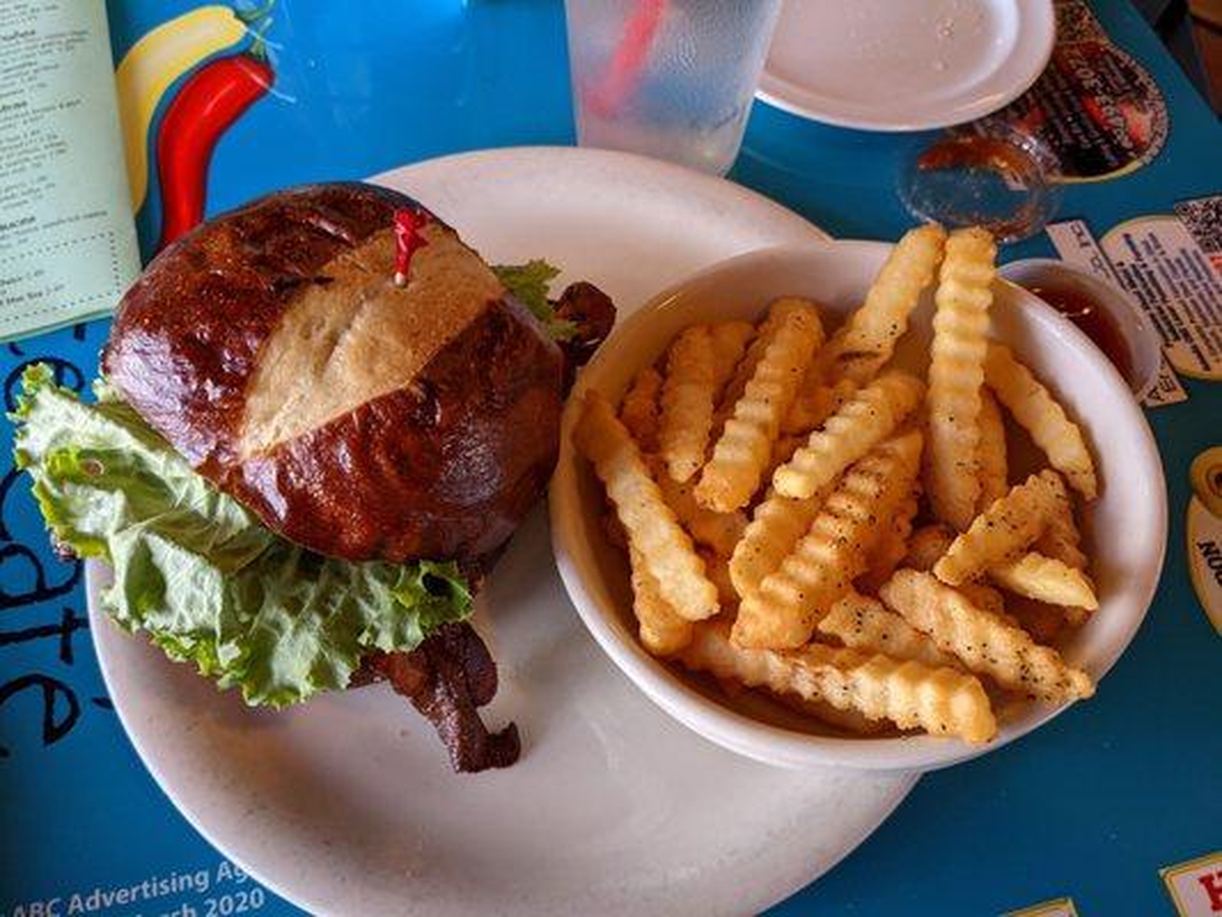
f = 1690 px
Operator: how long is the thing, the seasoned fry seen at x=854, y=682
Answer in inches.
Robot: Approx. 2.9 inches
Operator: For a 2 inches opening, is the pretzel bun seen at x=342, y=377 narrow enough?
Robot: No
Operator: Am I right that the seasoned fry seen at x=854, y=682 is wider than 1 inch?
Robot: No
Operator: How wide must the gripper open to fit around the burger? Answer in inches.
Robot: Approx. 5.5 inches
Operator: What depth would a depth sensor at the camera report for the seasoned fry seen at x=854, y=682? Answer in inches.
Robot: Approx. 15.7 inches
